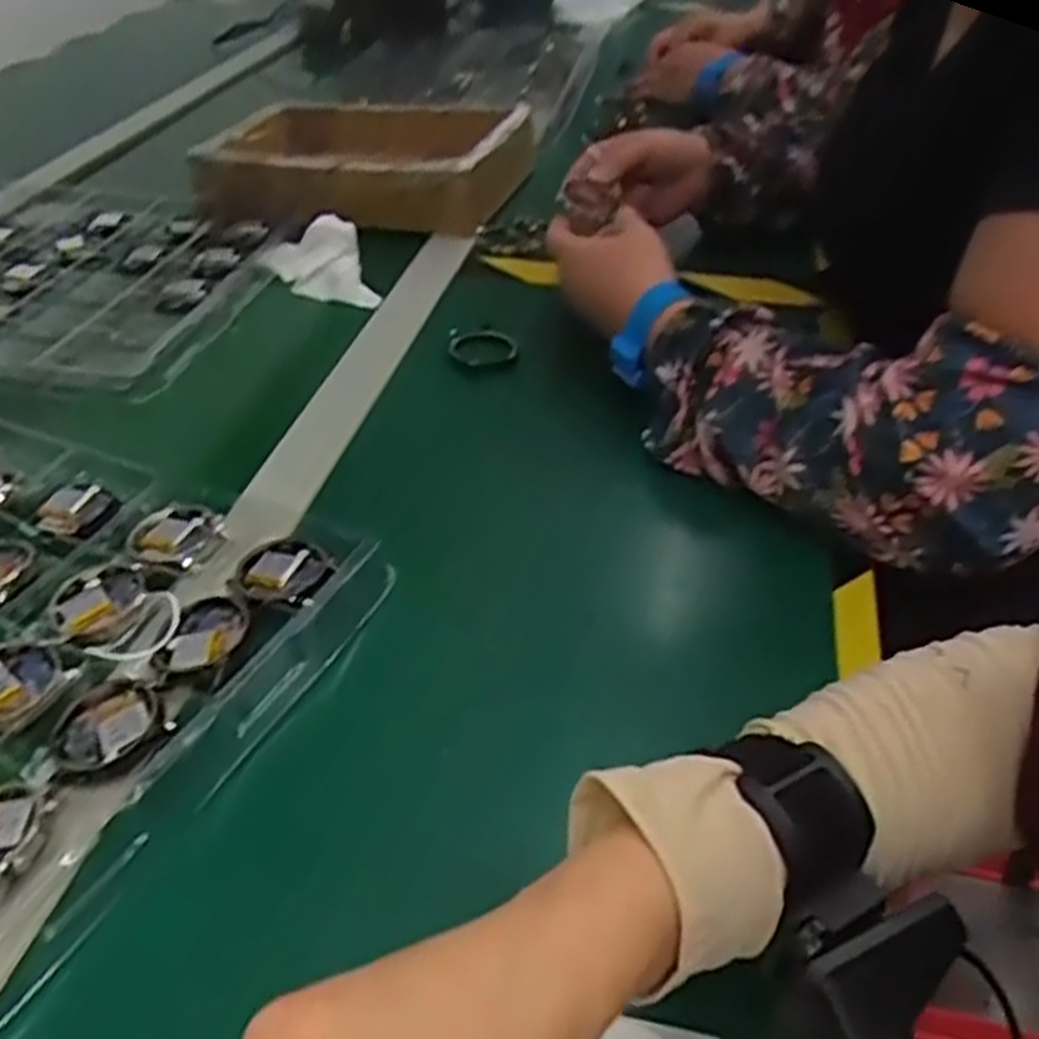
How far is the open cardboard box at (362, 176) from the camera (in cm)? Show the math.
Edge pixels: (190, 167), (531, 167)
Actual span ~ 31.2 cm
Span in pixels = 531 - 190 = 341 px
Focal length ~ 970 px
Distance = focal length * actual span / span in pixels = 970 * 31.2 / 341 = 88.8 cm
